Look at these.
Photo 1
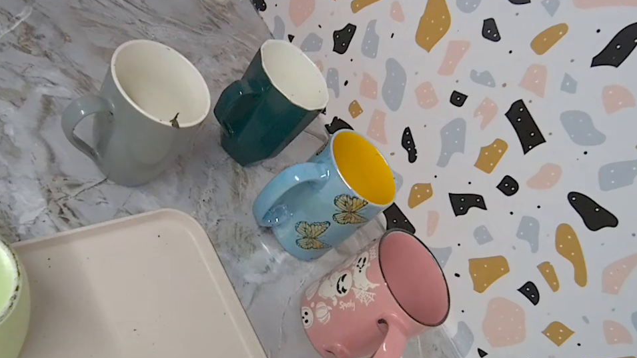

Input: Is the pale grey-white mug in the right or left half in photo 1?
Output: left
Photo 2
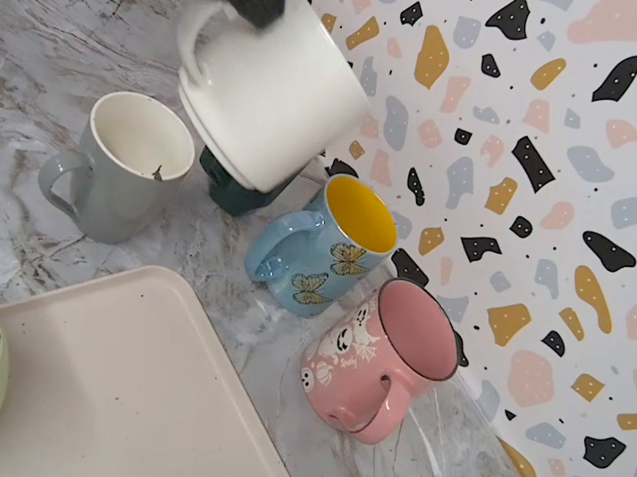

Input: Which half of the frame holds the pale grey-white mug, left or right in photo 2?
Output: left
